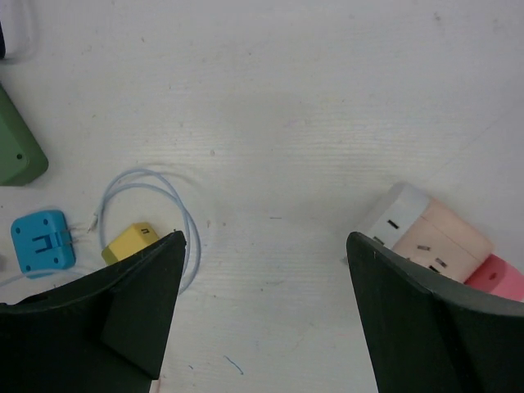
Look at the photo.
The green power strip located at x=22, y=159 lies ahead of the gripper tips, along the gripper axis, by 14 centimeters.
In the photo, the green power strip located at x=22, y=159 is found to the left of the gripper.
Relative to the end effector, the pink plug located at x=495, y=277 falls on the right.
